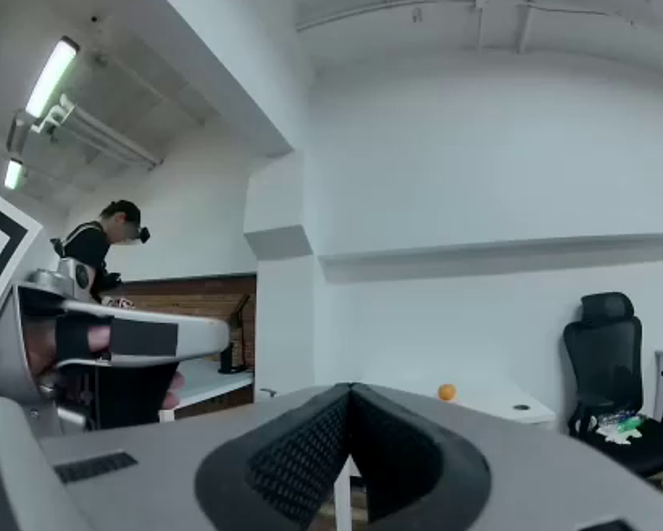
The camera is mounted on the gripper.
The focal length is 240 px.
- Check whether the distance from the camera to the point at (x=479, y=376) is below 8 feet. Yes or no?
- yes
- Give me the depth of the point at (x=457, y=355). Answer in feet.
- around 3.9 feet
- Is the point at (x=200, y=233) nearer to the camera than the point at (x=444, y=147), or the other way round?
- the point at (x=444, y=147)
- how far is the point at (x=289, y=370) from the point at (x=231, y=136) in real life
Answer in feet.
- around 6.5 feet
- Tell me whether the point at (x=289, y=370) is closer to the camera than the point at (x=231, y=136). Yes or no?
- yes
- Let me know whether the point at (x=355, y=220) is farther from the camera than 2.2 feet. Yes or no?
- yes
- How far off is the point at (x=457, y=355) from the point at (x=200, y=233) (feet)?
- around 6.6 feet
